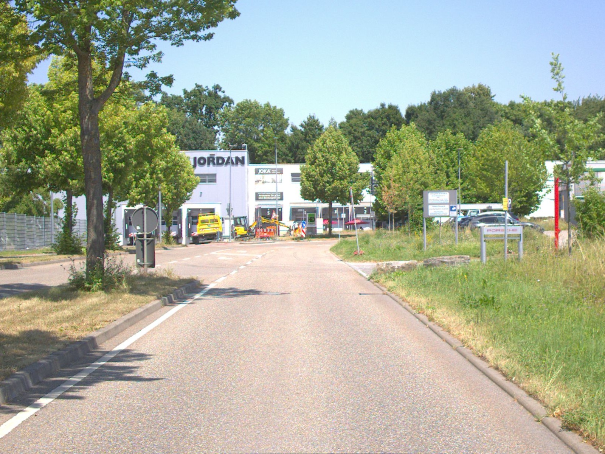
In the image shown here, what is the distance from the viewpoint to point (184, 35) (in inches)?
842

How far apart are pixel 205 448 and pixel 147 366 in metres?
4.66

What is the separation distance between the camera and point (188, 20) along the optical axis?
2099 centimetres

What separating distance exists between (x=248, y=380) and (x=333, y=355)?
2.32m

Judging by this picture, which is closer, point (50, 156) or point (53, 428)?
point (53, 428)

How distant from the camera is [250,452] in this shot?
8.25 m

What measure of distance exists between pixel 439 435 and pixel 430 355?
5.10 metres

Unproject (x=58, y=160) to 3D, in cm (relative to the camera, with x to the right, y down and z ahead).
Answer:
(-1006, -271, 5350)

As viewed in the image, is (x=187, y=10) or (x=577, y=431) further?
(x=187, y=10)

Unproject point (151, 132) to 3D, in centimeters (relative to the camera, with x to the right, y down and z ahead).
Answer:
(-746, -462, 6431)

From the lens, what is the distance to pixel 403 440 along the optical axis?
869cm

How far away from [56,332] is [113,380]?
3.44 meters

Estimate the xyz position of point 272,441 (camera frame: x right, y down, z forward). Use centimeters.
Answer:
(-20, 140, 857)

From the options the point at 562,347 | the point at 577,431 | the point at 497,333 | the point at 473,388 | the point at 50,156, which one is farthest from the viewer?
the point at 50,156

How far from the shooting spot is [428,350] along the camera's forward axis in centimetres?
1443

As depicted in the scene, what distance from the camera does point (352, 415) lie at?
31.5ft

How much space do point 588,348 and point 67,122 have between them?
43063 millimetres

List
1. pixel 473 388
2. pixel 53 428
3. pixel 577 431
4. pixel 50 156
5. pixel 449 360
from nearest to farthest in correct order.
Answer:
pixel 577 431, pixel 53 428, pixel 473 388, pixel 449 360, pixel 50 156

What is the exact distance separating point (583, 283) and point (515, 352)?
28.2ft

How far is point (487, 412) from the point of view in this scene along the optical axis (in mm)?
9808

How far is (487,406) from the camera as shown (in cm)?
1011

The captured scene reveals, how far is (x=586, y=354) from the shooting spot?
11732 millimetres

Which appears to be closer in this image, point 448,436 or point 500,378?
point 448,436
